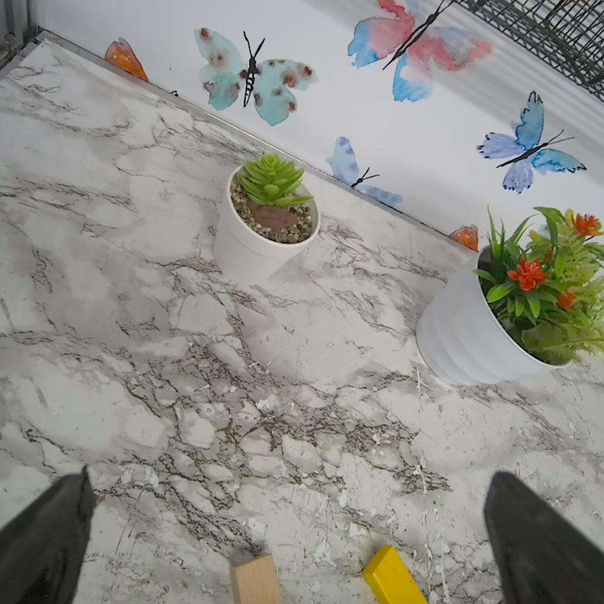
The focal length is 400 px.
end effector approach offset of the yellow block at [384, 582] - 4.4 inches
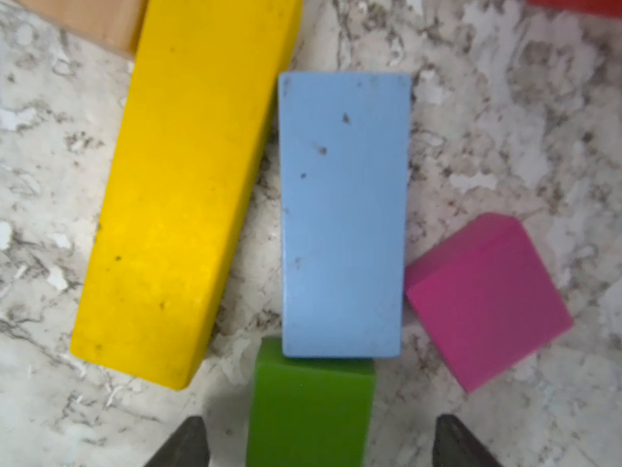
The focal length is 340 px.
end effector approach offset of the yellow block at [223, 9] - 0.9 inches
